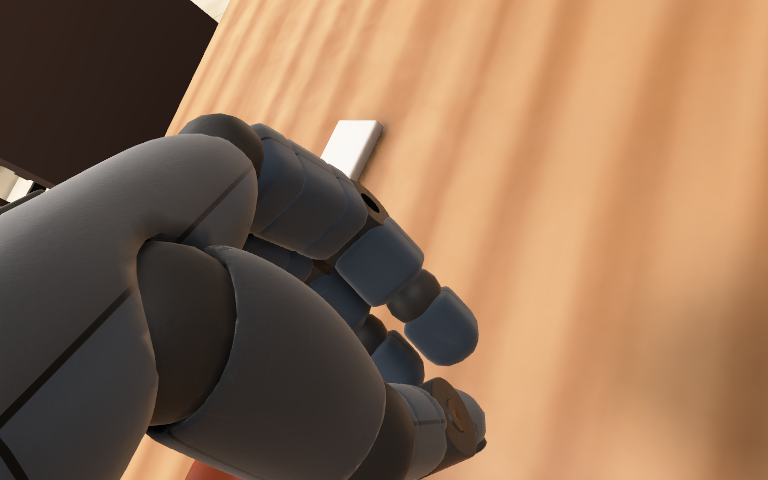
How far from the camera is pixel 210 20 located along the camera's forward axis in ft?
3.719

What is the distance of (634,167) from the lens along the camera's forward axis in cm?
23.4

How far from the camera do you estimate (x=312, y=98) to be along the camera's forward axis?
43.0 cm

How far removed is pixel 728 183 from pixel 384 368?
0.464 feet

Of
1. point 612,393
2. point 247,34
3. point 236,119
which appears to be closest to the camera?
point 236,119

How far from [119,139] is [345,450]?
1.045m

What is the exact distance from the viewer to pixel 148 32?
104.8cm

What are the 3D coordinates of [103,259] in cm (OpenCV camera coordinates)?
(-3.0, 0.2, 6.5)

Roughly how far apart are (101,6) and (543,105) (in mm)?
951

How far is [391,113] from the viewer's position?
0.357m

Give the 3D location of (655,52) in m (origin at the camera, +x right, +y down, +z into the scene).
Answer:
(0.114, -0.079, 0.252)

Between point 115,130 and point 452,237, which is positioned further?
point 115,130

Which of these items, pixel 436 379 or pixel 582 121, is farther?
pixel 582 121

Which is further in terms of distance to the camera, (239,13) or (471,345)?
(239,13)

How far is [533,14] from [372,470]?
0.281 m

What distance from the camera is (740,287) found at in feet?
0.624

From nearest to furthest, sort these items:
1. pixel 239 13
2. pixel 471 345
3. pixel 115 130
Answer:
pixel 471 345 → pixel 239 13 → pixel 115 130

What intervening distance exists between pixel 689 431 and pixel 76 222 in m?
0.181

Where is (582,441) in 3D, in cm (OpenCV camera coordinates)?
(6.7, 6.8, 20.1)

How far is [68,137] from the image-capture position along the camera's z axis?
0.954m

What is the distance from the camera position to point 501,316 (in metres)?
0.244

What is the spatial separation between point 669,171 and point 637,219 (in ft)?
0.071

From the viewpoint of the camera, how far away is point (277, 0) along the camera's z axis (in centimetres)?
55.7
